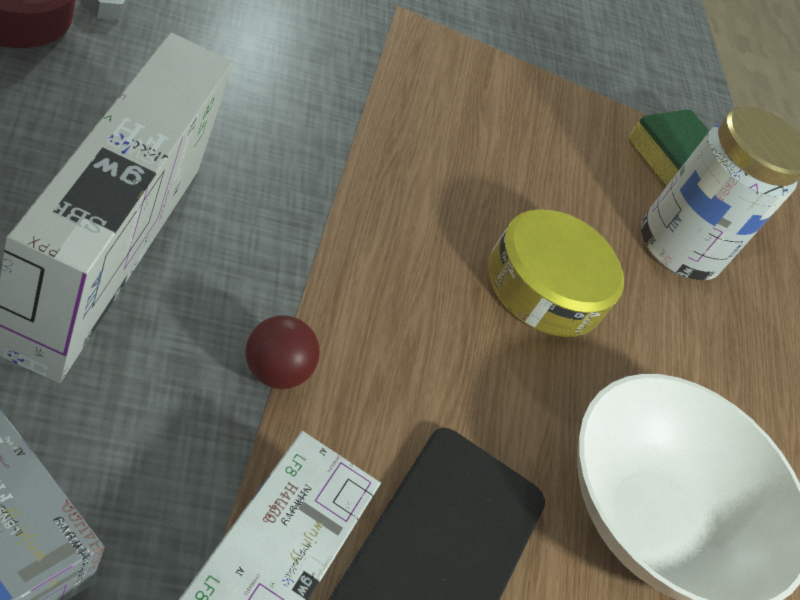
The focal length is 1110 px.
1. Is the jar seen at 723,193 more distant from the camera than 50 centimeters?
Yes.
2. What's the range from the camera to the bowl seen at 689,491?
66.3 centimeters.
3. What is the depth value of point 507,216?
76.7 centimeters.
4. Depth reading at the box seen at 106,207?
52.2 centimeters.
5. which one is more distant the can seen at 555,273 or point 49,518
The can seen at 555,273.
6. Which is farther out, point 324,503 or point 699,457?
Point 699,457.
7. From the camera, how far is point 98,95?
69.6 centimeters.
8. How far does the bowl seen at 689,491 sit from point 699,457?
2.2 centimeters.
